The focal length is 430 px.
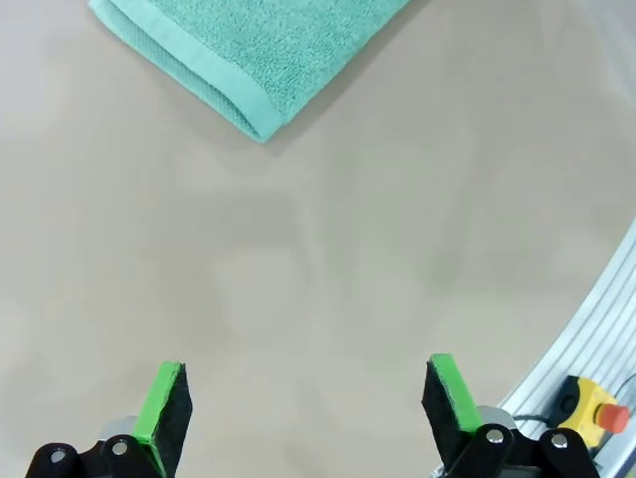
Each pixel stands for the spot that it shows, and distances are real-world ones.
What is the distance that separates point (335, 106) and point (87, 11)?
180 mm

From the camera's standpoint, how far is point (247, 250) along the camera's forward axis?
0.259 metres

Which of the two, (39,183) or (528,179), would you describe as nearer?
(39,183)

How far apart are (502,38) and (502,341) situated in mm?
237

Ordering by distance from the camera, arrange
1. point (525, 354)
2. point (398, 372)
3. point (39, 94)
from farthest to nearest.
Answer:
1. point (525, 354)
2. point (398, 372)
3. point (39, 94)

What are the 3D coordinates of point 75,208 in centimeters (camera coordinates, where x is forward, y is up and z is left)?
(23.4, 2.0, 15.0)

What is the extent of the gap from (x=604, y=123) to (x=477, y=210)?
0.172 m

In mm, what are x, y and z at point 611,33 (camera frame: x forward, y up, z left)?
(315, 206, -293)

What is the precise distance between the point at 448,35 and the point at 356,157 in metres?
0.120

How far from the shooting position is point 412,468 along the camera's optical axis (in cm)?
29.8

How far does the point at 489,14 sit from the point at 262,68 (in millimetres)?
186

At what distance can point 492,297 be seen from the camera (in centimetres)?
30.0

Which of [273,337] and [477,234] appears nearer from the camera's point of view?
[273,337]

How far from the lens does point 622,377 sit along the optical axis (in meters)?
0.536

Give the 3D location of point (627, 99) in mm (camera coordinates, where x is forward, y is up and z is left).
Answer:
(322, 138, -302)

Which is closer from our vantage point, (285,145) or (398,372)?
(285,145)

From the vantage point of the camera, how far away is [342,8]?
0.259m

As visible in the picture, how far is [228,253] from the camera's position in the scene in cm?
25.7

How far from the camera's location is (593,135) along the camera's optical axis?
0.313 metres

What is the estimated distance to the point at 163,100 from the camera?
0.241 metres

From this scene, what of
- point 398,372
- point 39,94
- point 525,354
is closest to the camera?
point 39,94

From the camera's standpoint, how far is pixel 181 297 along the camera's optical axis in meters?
0.253

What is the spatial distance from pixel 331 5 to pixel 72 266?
24.0 cm
